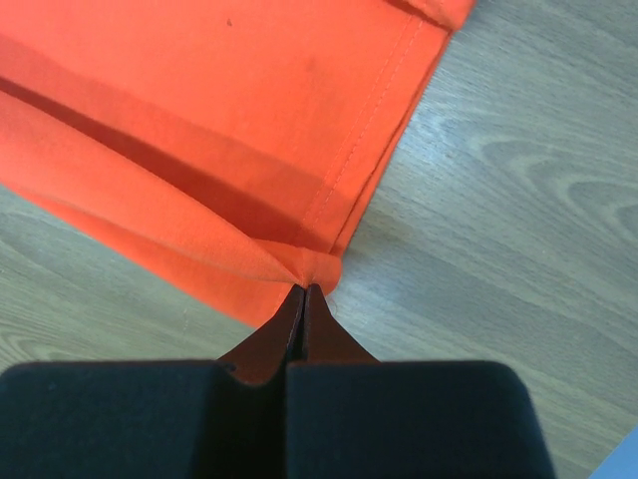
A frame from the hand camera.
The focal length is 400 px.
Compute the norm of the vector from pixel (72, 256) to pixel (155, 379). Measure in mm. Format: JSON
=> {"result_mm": 222}
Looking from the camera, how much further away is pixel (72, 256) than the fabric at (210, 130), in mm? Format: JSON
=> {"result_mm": 28}
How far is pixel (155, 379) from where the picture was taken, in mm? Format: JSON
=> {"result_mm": 33}
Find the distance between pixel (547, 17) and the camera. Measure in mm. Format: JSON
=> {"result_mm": 168}
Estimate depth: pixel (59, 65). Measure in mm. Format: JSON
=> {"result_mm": 185}
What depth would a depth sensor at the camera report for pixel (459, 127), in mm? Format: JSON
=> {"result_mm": 182}
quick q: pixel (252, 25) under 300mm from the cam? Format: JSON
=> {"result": true}
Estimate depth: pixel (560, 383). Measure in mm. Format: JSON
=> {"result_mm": 214}
